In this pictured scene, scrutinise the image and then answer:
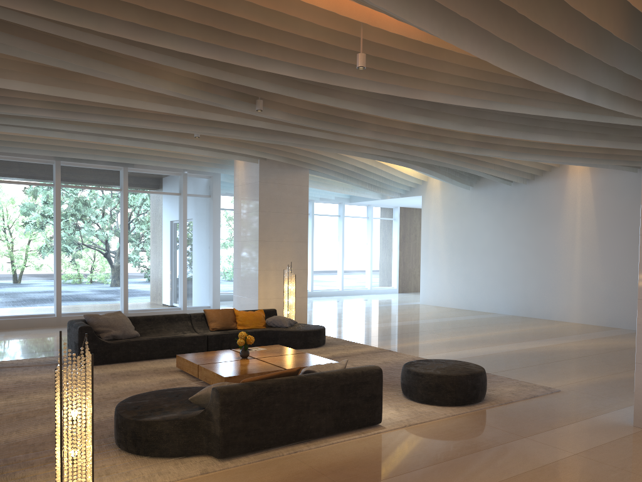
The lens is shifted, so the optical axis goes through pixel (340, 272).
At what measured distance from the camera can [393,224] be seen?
22638 millimetres

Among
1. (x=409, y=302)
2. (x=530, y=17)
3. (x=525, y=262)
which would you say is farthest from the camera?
(x=409, y=302)

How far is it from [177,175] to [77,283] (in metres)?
3.39

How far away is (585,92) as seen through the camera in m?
6.61

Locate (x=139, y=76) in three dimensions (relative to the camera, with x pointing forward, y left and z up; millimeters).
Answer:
(6099, 2202, 2151)

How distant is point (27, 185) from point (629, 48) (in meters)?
11.2

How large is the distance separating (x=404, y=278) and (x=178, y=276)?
11.4 m

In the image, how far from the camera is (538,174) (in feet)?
46.3

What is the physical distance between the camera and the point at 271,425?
4.59m

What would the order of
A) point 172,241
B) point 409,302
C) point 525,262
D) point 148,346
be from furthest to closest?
point 409,302, point 525,262, point 172,241, point 148,346

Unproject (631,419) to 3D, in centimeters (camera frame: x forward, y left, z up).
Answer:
(569, -298, -150)

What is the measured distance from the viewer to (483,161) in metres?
12.3

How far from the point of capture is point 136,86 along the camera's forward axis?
20.6 feet

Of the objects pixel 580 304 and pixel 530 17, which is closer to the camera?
pixel 530 17

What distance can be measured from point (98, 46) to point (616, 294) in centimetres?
1170

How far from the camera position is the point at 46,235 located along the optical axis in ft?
38.9

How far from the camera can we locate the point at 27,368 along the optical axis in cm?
762

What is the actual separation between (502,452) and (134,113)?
6758 millimetres

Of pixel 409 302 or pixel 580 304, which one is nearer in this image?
pixel 580 304

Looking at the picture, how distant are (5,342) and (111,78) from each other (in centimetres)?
603

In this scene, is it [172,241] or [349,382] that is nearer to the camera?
[349,382]

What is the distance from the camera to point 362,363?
8308 mm

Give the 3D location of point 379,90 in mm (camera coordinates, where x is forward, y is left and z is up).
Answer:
(6398, -453, 2104)
